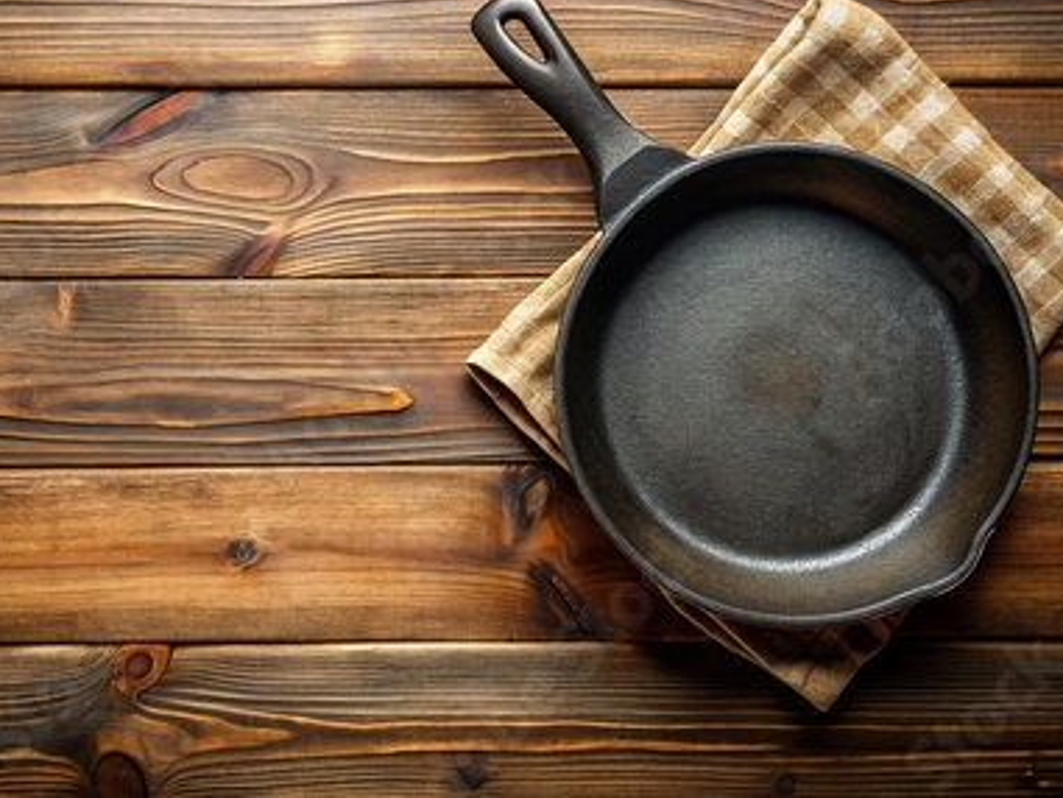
- Distance (the skillet handle at x=573, y=101, the skillet rim at x=1000, y=492): 310 millimeters
- estimated depth of the skillet handle: 1079 millimeters
- the skillet rim depth (from camera): 1078 millimeters
- the cast iron skillet camera distance: 1121 millimeters
